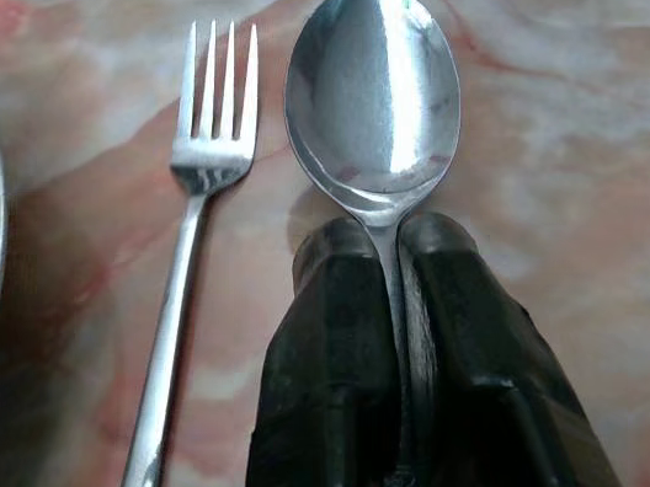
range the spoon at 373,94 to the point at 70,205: 0.087 m
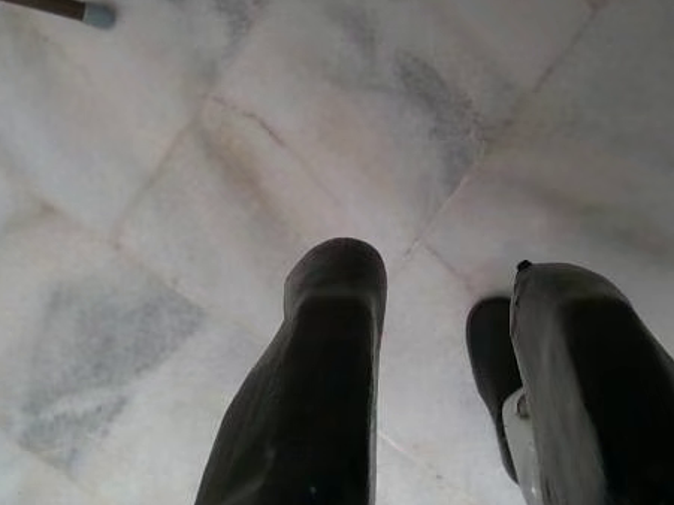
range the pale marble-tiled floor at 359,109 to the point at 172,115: 0.211 m
